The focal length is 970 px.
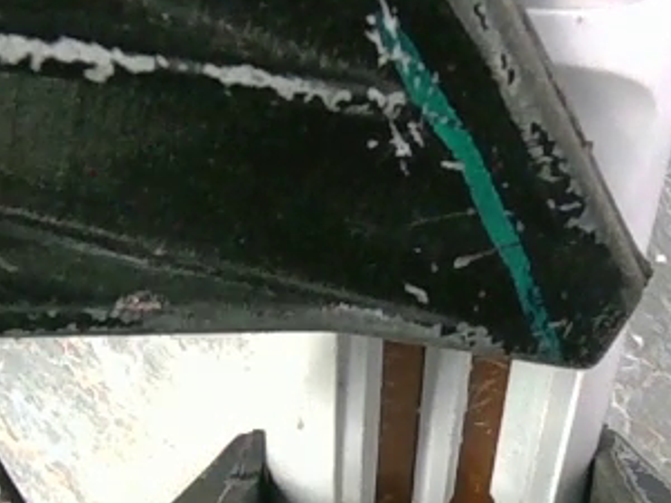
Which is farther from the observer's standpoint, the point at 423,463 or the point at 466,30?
the point at 423,463

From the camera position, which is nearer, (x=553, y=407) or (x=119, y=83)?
(x=119, y=83)

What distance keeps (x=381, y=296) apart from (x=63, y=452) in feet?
0.895

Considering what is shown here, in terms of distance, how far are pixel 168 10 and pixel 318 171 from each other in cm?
1.7

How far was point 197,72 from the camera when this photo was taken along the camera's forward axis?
2.90 inches

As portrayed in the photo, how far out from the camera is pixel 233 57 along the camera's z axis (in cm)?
7.4

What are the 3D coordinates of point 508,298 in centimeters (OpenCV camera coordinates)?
(1.7, 0.4, 9.0)

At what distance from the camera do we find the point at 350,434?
11.7 cm

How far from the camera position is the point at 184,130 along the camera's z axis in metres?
0.076

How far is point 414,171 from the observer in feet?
0.267

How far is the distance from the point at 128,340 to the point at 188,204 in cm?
26.4

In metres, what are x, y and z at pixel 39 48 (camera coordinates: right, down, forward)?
(-0.020, -0.014, 0.070)

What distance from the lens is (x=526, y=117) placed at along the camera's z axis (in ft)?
0.261

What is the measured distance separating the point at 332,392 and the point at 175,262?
0.038m

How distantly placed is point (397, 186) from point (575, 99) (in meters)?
0.023

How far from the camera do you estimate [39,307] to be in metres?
0.080

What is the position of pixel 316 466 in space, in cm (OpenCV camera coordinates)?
(-0.2, 2.7, 12.0)

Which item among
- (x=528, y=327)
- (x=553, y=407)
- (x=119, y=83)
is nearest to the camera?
(x=119, y=83)

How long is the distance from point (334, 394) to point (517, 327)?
29 millimetres

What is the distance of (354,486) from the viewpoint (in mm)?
122

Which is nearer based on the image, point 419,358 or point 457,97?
point 457,97

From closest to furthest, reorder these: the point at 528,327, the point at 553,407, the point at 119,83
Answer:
the point at 119,83
the point at 528,327
the point at 553,407

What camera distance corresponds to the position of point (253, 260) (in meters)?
0.083
